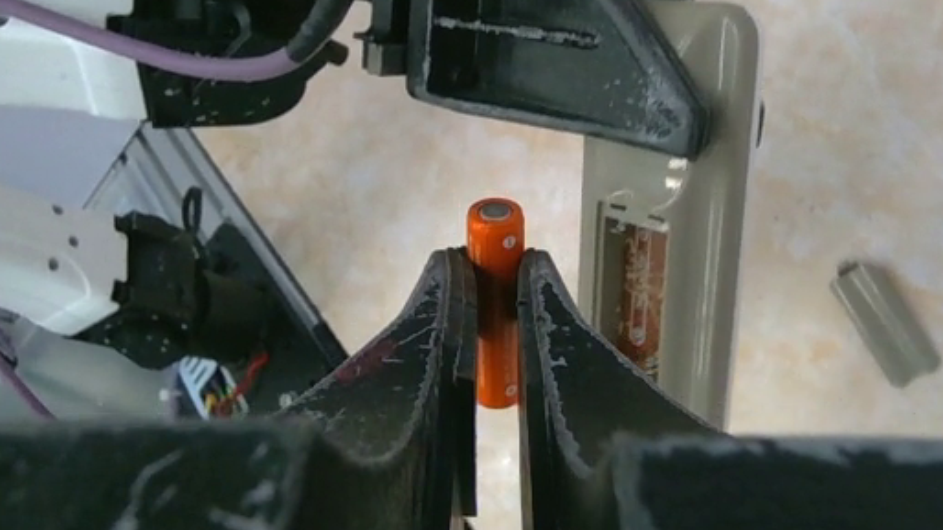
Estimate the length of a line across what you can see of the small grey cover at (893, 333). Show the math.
Physical span ≈ 6.1 cm
Edges: (848, 261), (920, 376)
Span in pixels = √((920 − 848)² + (376 − 261)²) = 136 px
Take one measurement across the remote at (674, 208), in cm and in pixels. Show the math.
Physical span ≈ 4.4 cm
Edges: (583, 197), (741, 216)
Span in pixels = √((741 − 583)² + (216 − 197)²) = 159 px
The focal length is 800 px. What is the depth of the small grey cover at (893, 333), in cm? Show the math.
Depth = focal length × physical span ÷ span in pixels = 800 × 6.1 ÷ 136 = 35.9 cm
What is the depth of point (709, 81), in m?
0.19
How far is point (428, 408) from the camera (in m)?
0.08
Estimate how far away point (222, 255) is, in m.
0.66
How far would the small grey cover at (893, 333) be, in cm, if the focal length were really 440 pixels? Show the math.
Depth = focal length × physical span ÷ span in pixels = 440 × 6.1 ÷ 136 = 19.7 cm
